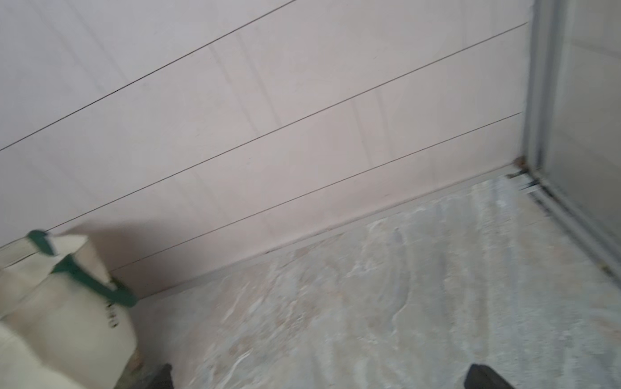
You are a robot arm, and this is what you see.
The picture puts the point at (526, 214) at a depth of 424 mm.
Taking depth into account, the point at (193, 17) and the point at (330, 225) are 360 mm apart.
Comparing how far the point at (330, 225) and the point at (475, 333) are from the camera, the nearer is the point at (475, 333).
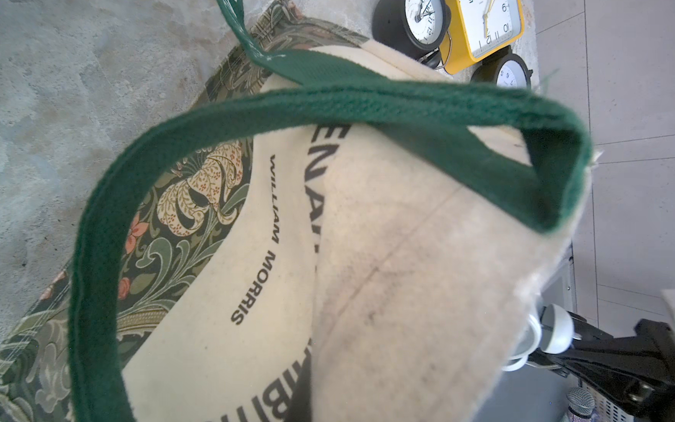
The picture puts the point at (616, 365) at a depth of 312 mm.
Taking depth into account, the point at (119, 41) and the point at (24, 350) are 261 mm apart.
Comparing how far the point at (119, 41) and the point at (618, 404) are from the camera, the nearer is the point at (119, 41).
